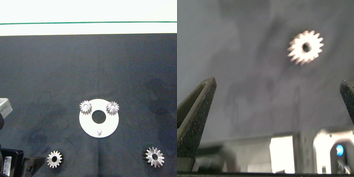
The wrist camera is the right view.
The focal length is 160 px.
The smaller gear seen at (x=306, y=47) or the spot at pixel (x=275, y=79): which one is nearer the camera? smaller gear seen at (x=306, y=47)
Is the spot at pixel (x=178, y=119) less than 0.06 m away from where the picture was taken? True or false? False
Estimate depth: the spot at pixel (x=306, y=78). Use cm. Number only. 25.8
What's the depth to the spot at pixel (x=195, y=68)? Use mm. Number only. 230
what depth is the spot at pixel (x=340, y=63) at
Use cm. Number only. 25.1
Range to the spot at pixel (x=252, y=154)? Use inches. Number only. 14.6
